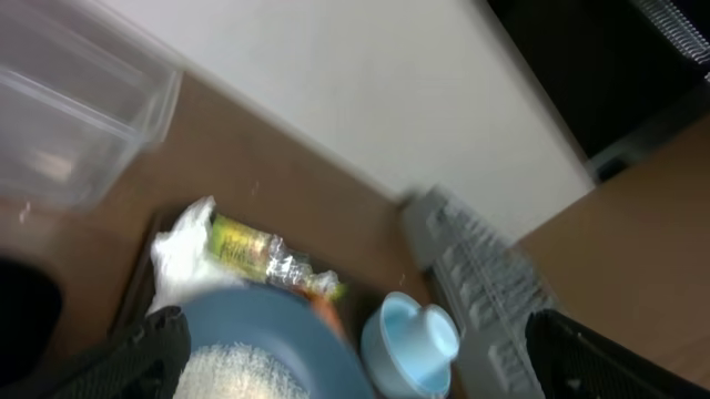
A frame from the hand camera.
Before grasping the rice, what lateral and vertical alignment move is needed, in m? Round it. Left: 0.10 m, then down: 0.17 m.
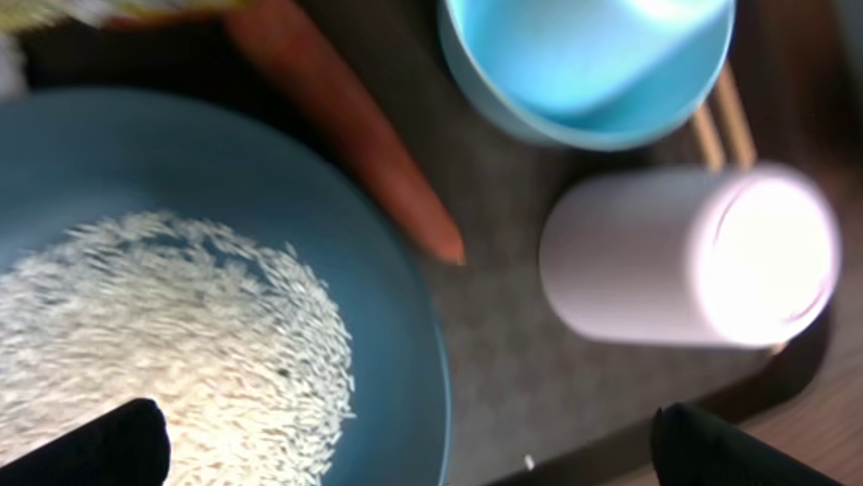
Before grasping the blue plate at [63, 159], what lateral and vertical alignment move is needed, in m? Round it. Left: 0.12 m, then up: 0.02 m.
